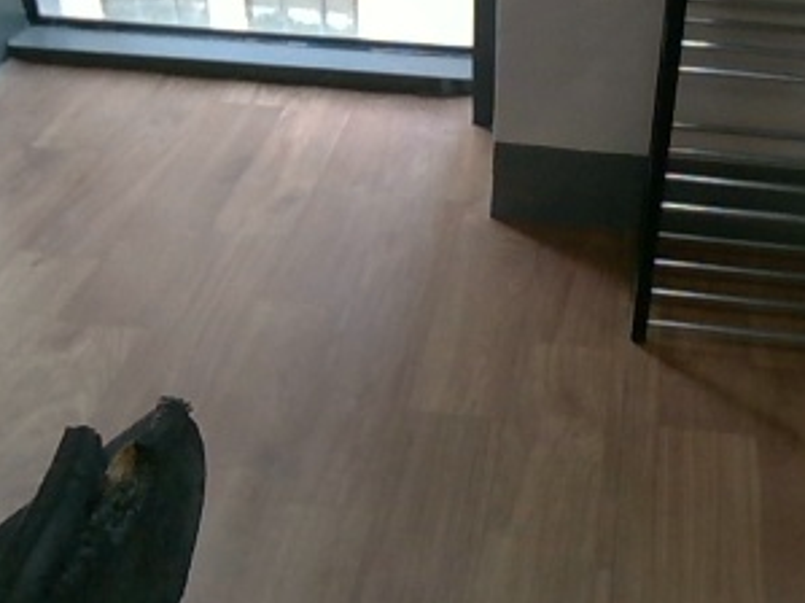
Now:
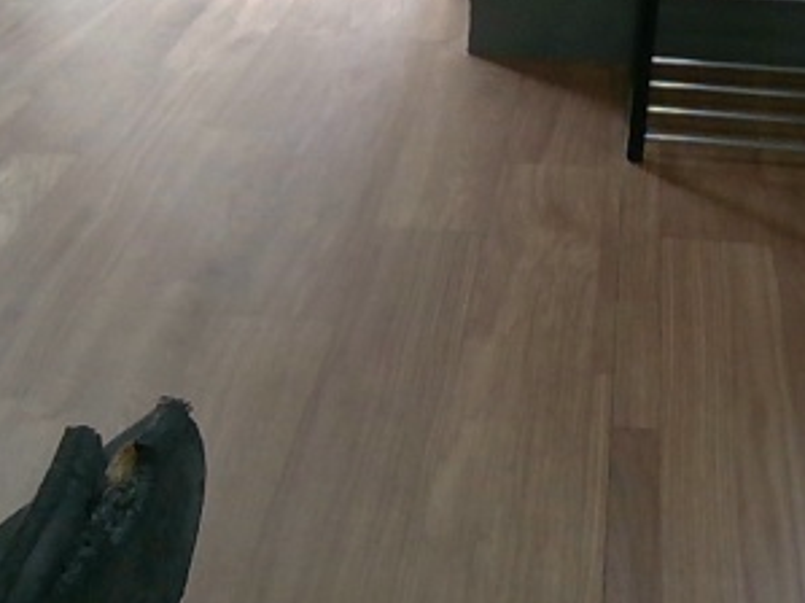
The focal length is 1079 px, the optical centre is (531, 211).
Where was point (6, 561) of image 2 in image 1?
on the gripper
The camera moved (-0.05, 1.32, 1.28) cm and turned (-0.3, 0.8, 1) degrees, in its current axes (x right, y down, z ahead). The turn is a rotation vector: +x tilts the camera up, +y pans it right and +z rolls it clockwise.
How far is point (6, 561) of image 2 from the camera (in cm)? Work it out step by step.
In image 1: it moves with the camera, so can't triangulate
Estimated depth ≈ 7.4 cm
